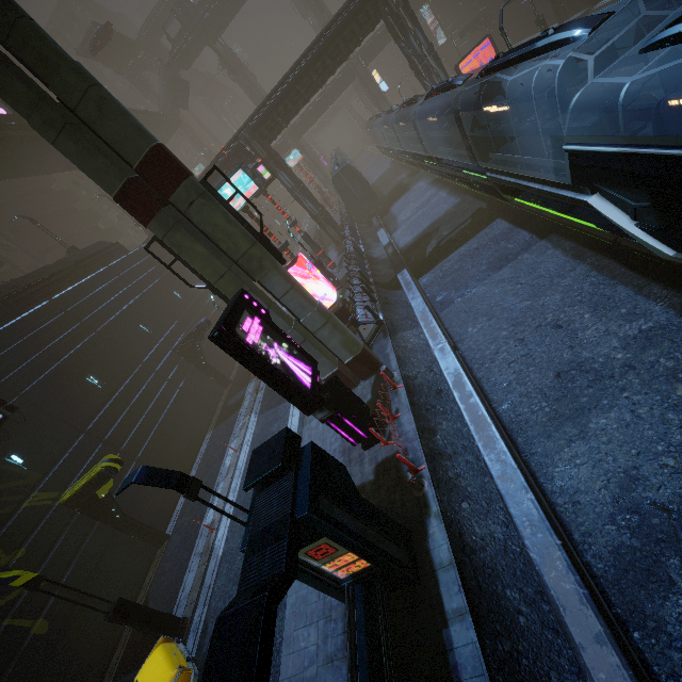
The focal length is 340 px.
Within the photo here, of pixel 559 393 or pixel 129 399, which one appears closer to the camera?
pixel 559 393

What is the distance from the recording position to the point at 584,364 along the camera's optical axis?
354 inches

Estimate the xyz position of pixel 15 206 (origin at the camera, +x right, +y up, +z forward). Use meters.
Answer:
(-33.38, 13.82, 34.97)

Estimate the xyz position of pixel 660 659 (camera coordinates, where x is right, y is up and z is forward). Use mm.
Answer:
(4793, -4777, 5121)

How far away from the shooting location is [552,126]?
9.31 metres

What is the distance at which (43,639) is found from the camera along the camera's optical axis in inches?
469

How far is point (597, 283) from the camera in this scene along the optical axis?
34.2ft

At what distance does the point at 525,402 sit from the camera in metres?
9.45

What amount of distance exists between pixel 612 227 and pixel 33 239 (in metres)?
46.3

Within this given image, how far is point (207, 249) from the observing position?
428 inches

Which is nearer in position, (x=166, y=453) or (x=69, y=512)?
(x=69, y=512)

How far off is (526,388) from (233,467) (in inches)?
532

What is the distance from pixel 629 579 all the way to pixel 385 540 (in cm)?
422

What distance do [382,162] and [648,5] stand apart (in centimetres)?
3930

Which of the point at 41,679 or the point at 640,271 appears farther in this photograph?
the point at 41,679

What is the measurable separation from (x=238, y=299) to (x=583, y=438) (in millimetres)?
9104

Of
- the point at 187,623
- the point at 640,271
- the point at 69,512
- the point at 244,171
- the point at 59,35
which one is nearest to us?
the point at 640,271

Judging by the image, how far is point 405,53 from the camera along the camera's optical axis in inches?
1063

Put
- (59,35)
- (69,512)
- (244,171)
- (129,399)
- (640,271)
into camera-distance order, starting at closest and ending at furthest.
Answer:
(640,271) → (69,512) → (244,171) → (129,399) → (59,35)

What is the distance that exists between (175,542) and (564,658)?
1566 centimetres

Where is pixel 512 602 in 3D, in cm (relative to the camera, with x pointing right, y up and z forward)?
(325, -498, 649)

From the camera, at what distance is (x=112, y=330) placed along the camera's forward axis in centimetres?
2183

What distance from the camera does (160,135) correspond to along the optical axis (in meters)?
57.6
